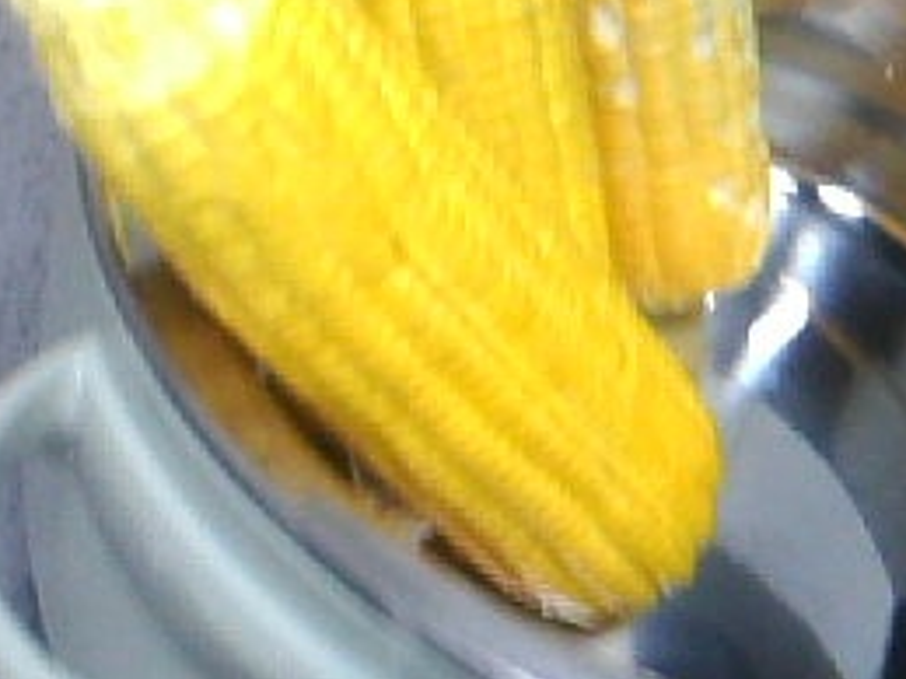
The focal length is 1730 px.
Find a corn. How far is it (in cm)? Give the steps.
Pixel: (302, 176)
Endpoints: (209, 307), (431, 84)
Size in the image = √((431 − 209)² + (307 − 84)²) = 315 px
Real size ≈ 4.4 cm
Depth = focal length × real size / size in the image = 1730 × 4.4 / 315 = 24.2 cm
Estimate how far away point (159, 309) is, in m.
0.249
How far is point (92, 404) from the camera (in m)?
0.251
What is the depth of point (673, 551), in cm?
29.4
